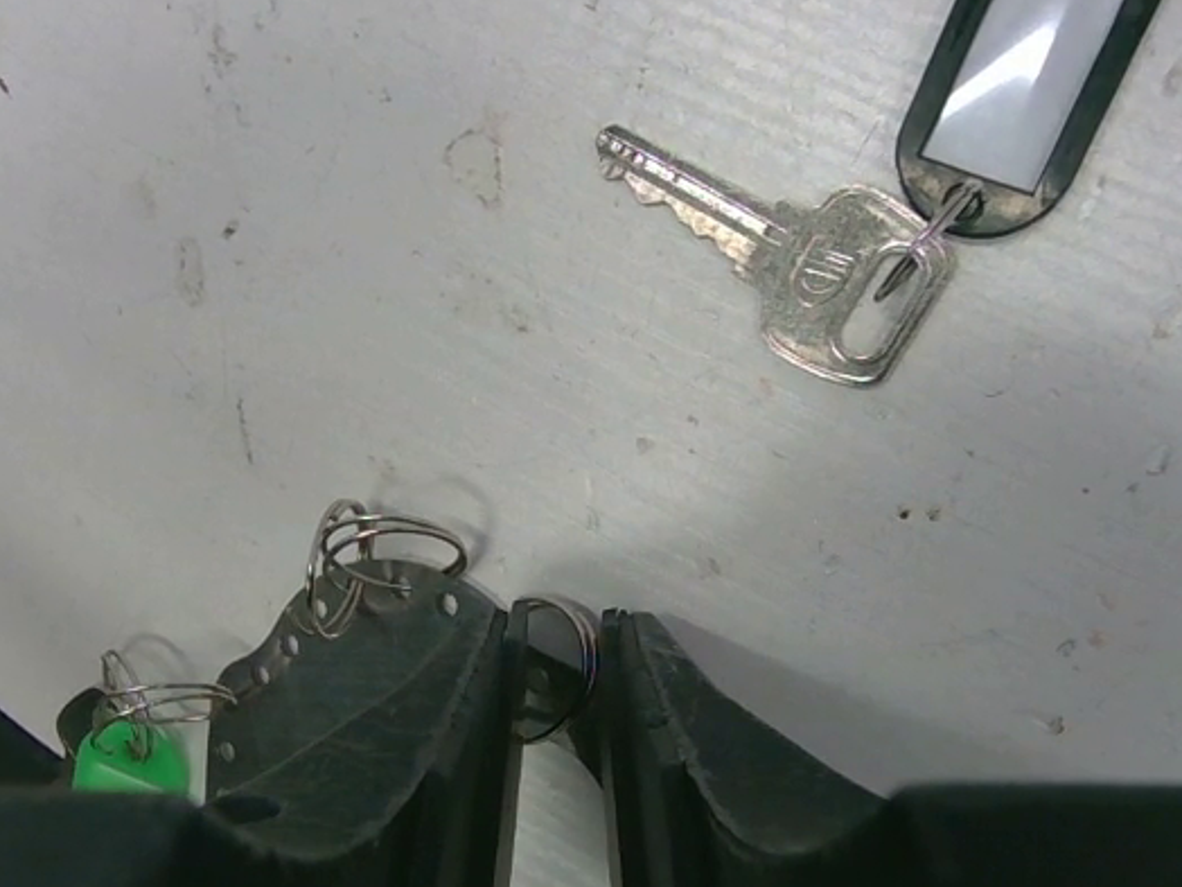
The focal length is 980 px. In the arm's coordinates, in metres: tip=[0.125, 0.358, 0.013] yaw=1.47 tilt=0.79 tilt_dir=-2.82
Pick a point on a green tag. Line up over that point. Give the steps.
Green tag: at (131, 759)
Going straight down, the gripper lands at: (574, 615)
Error right in the picture ≈ -0.093 m
Error up in the picture ≈ -0.039 m
Picture right, in the arm's axes = (cos(yaw), sin(yaw)) = (cos(1.47), sin(1.47)) = (0.101, 0.995)
Picture up, in the arm's axes = (-sin(yaw), cos(yaw)) = (-0.995, 0.101)
Move = error right · picture right + error up · picture up = -0.093 · (0.101, 0.995) + (-0.039) · (-0.995, 0.101) = (0.029, -0.096) m
New position = tip + move = (0.125, 0.358) + (0.029, -0.096) = (0.154, 0.262) m
Distance to move = √(0.029² + (-0.096)²) = 0.100 m
Lined up before the move (within 0.02 m)? 0.100 ≥ 0.02, so no
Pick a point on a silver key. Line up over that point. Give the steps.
Silver key: at (808, 256)
Going straight down, the gripper lands at: (574, 615)
Error right in the picture ≈ 0.035 m
Error up in the picture ≈ 0.054 m
Picture right, in the arm's axes = (cos(yaw), sin(yaw)) = (cos(1.47), sin(1.47)) = (0.101, 0.995)
Picture up, in the arm's axes = (-sin(yaw), cos(yaw)) = (-0.995, 0.101)
Move = error right · picture right + error up · picture up = 0.035 · (0.101, 0.995) + 0.054 · (-0.995, 0.101) = (-0.050, 0.040) m
New position = tip + move = (0.125, 0.358) + (-0.050, 0.040) = (0.075, 0.398) m
Distance to move = √((-0.050)² + 0.040²) = 0.064 m
Lined up before the move (within 0.02 m)? 0.064 ≥ 0.02, so no
